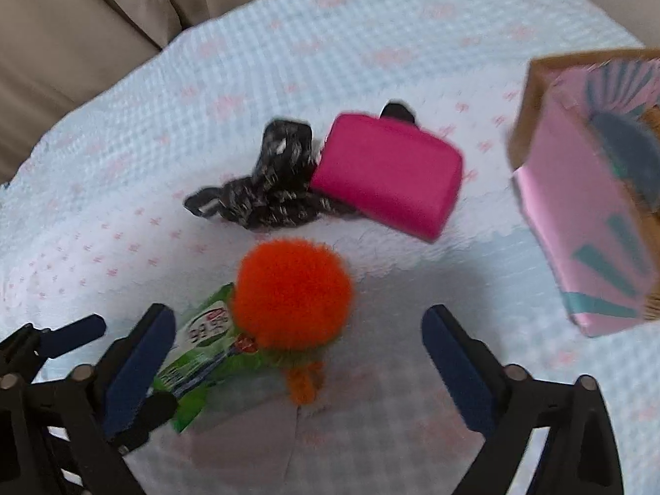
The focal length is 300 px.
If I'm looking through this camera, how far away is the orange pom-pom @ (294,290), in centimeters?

15.3 cm.

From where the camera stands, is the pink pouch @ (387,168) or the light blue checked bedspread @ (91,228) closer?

The pink pouch.

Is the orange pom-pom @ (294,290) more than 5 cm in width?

Yes.

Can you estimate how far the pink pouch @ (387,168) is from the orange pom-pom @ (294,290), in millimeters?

94 mm.

